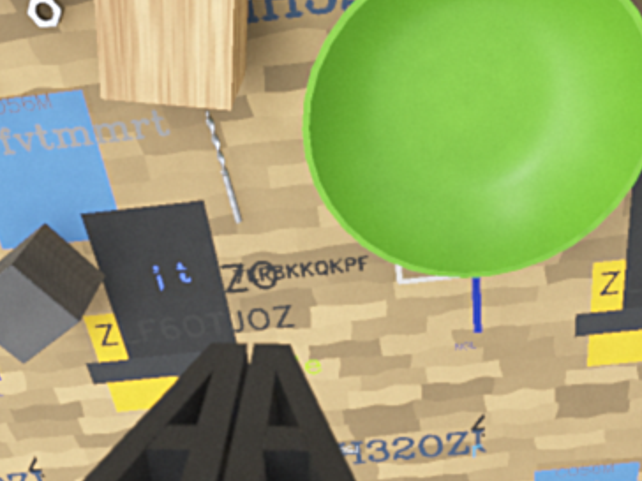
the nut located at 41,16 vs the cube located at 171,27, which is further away the nut
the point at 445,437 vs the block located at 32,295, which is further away the point at 445,437
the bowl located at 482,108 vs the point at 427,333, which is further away the point at 427,333
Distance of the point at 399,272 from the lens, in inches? 14.8in
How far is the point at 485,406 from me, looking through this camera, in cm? 42.4cm
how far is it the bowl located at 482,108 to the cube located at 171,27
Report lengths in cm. 15.3cm
